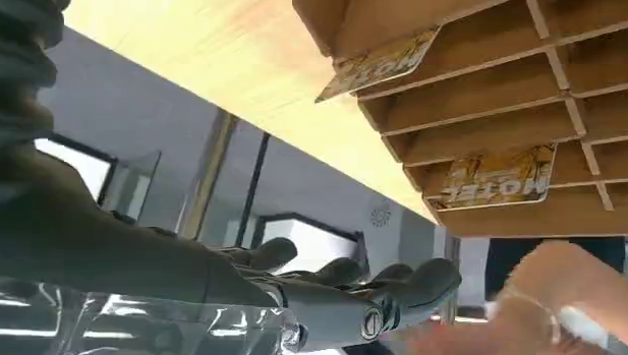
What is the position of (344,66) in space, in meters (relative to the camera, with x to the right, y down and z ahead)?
(0.015, -0.055, 0.216)

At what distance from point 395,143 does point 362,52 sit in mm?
65

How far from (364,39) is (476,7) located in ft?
0.190

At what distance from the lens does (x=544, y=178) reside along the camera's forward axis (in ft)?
0.611

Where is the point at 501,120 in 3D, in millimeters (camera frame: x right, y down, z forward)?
(99, -30, 225)

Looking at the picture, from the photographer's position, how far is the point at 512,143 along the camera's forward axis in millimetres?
212

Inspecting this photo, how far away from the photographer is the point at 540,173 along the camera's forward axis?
0.625 feet

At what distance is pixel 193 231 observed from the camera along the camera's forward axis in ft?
3.589

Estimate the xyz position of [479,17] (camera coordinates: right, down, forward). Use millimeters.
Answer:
(79, -76, 201)

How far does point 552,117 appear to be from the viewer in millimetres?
204

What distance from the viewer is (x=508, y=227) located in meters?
0.249

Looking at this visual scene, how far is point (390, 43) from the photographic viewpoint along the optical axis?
0.200 meters

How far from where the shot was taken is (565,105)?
7.90 inches

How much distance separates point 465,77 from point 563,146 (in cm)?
6.3

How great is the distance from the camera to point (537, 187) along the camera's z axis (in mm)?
184
